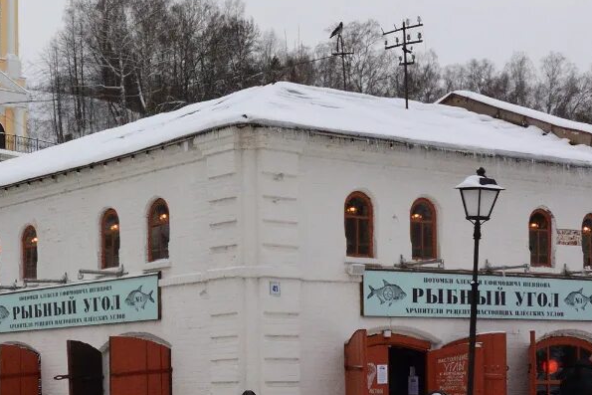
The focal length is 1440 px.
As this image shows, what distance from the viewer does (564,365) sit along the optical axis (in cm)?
2296

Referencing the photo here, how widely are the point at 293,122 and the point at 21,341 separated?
6.54 meters

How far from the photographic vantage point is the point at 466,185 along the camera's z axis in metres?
17.3

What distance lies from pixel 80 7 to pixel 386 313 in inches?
2018

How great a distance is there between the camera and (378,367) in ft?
63.0

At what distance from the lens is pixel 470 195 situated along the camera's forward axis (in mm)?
17535

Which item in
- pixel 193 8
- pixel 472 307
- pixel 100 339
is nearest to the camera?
pixel 472 307

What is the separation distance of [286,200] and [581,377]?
4.66 metres

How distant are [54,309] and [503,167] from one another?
7.14 m

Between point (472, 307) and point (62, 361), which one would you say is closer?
point (472, 307)

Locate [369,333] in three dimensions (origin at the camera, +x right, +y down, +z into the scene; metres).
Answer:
(0.97, 1.82, 19.83)

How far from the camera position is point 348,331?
1981 centimetres

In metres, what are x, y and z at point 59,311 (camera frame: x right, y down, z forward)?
(-3.59, 1.75, 21.84)

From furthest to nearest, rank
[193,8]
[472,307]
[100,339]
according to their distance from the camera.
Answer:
[193,8] > [100,339] > [472,307]

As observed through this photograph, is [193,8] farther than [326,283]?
Yes

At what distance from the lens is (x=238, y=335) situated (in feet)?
61.3

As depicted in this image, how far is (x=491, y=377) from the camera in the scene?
20.2 m

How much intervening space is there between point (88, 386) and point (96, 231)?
7.60 ft

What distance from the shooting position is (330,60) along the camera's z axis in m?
72.1

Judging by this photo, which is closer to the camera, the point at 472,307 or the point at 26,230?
the point at 472,307

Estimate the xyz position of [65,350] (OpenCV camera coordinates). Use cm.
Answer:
(-349, 232, 2180)

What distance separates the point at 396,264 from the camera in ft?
67.6

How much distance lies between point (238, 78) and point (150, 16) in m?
5.02
